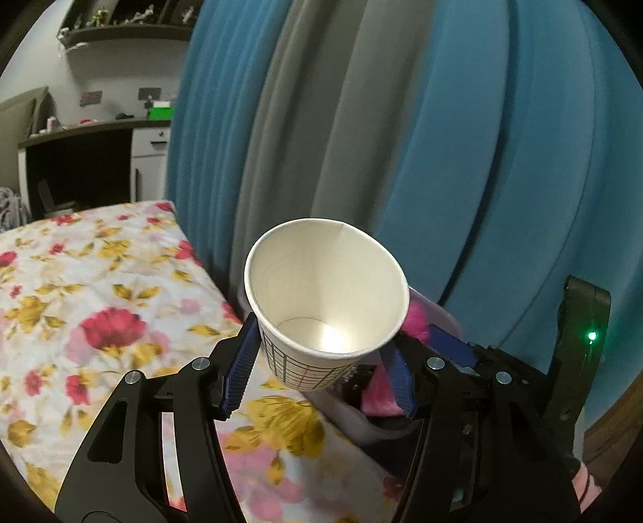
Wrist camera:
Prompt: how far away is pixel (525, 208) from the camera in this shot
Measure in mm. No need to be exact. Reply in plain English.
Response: About 206 mm.

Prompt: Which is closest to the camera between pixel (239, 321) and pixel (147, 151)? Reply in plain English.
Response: Closer: pixel (239, 321)

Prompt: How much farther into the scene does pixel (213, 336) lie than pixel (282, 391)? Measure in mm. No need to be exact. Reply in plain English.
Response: Pixel (213, 336) is 32 mm farther back.

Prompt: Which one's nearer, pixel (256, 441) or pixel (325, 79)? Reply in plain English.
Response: pixel (256, 441)

